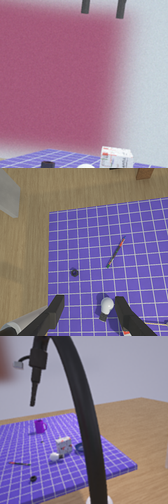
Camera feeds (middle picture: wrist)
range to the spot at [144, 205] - 48 centimetres.
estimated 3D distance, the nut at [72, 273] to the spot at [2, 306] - 141 centimetres.
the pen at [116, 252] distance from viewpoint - 46 centimetres.
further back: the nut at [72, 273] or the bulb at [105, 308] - The nut.
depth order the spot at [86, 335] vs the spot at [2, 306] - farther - The spot at [2, 306].
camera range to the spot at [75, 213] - 53 centimetres.
